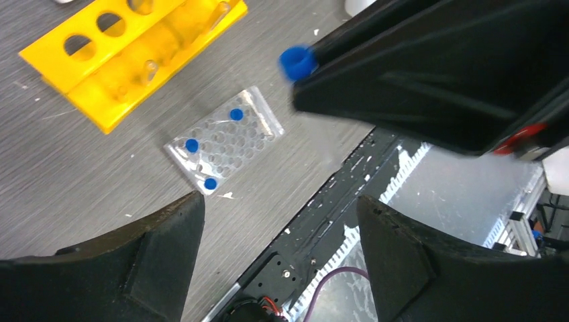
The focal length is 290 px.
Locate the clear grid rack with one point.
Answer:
(223, 139)

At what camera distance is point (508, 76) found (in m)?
0.100

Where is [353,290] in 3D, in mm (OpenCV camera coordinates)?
(125, 229, 517)

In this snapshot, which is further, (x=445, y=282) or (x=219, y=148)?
(x=219, y=148)

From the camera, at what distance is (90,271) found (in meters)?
0.063

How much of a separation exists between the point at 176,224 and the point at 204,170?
26.3 centimetres

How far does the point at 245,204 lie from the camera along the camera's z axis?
408 millimetres

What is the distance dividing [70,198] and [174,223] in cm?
27.3

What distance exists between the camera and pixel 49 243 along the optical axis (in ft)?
0.989

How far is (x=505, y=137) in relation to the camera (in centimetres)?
10.5

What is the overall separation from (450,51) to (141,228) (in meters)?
0.115

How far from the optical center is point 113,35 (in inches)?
9.71

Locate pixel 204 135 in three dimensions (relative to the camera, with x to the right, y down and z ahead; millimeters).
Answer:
(-100, -35, 366)

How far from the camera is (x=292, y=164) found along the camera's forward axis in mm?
441

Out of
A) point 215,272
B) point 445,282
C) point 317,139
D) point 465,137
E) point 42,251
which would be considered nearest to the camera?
point 445,282

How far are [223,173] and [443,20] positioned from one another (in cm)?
32.5

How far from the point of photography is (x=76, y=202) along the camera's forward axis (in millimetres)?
311
